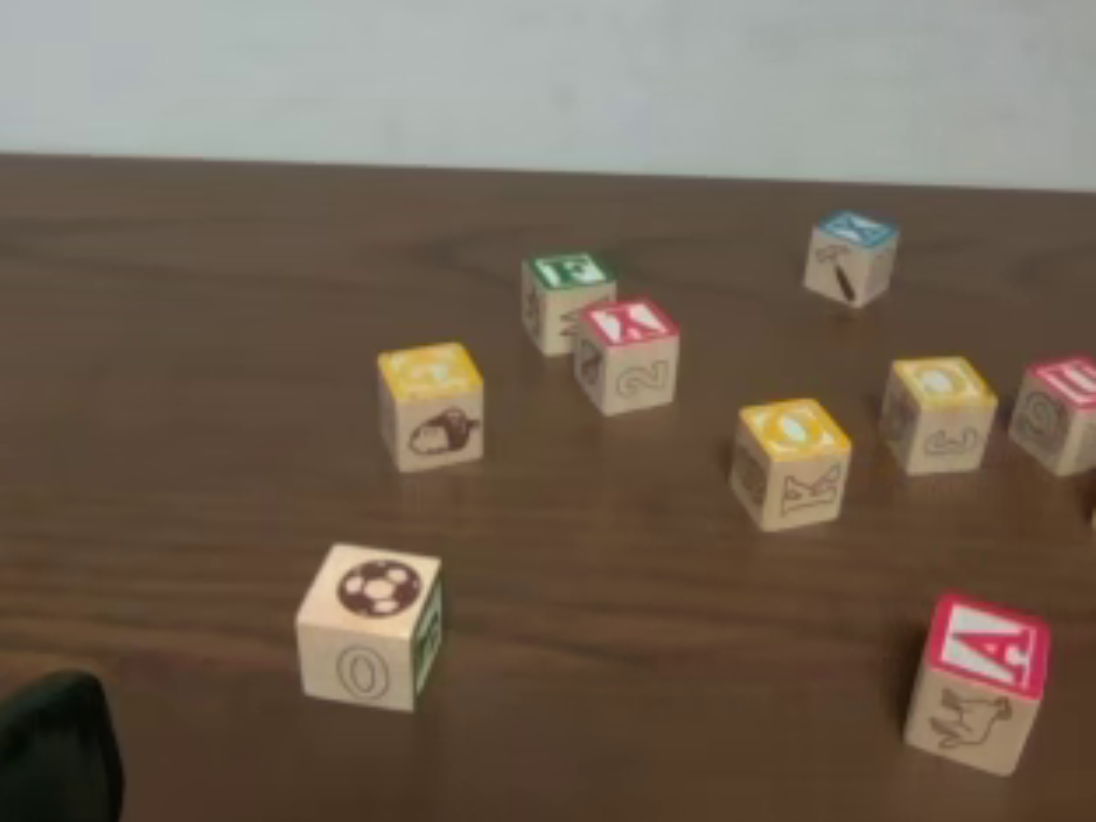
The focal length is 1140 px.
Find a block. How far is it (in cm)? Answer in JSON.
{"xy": [365, 620], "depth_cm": 28.7}
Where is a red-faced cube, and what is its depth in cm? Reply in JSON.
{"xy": [625, 330], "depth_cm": 42.1}
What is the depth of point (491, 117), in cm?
61.1
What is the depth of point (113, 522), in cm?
35.6
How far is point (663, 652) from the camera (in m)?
0.328
